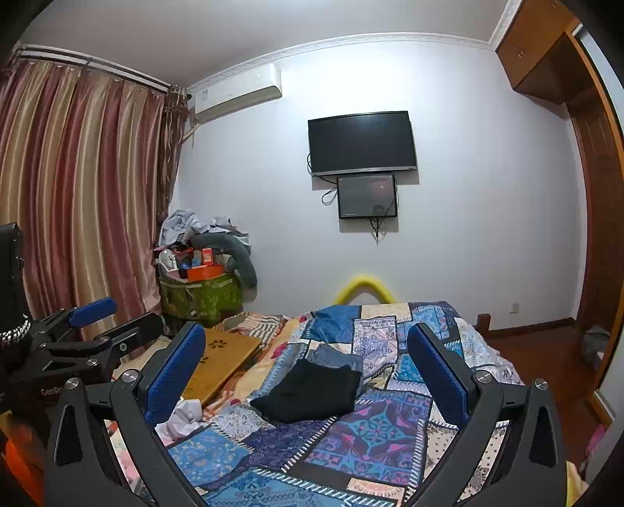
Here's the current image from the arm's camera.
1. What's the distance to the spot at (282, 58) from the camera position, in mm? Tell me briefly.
Measured from the camera, the spot at (282, 58) is 1574 millimeters away.
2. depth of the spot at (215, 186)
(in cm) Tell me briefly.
The camera sees the spot at (215, 186) at a depth of 196.6 centimeters.
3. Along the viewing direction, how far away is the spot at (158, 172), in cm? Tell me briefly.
In this image, the depth of the spot at (158, 172) is roughly 180.1 centimeters.
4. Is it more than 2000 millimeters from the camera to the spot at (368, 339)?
No.
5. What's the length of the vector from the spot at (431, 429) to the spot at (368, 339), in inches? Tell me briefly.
The spot at (431, 429) and the spot at (368, 339) sit about 18.7 inches from each other.
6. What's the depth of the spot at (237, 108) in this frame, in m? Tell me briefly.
The spot at (237, 108) is at a depth of 1.797 meters.
